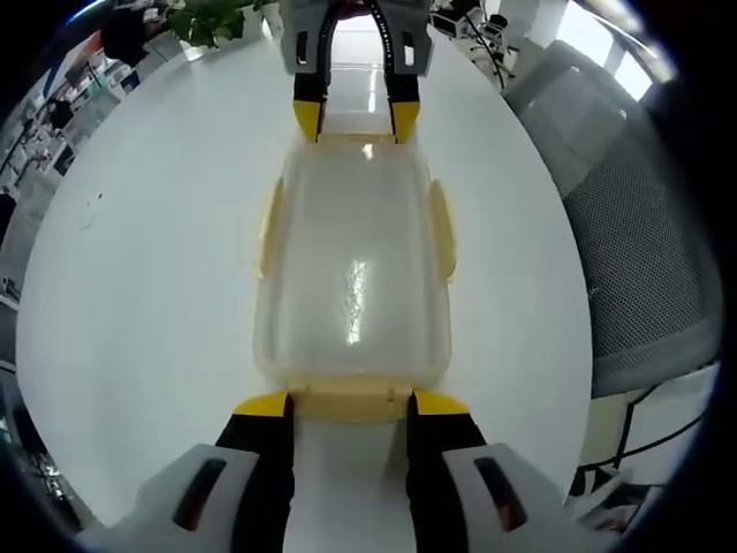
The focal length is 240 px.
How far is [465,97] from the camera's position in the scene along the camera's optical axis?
23.4cm

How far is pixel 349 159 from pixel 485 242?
118 mm

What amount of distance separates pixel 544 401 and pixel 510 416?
3.2 cm

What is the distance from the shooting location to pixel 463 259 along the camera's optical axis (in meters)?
0.15

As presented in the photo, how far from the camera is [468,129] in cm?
20.5

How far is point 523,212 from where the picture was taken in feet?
0.56

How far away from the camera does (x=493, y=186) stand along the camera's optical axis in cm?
17.8

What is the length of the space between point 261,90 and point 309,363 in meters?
0.34

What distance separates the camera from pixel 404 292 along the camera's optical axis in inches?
5.38

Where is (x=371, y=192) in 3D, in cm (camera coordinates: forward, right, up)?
(15.9, 0.6, 5.8)

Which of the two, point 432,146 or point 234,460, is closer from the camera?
point 234,460

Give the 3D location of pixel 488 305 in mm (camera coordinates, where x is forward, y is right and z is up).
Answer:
(143, 83, -17)

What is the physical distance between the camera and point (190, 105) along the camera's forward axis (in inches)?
9.48

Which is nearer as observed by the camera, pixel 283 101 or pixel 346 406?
pixel 346 406

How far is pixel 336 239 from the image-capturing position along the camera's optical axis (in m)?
0.15

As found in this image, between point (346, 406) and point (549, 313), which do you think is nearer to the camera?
point (346, 406)

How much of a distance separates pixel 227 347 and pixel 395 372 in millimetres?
103
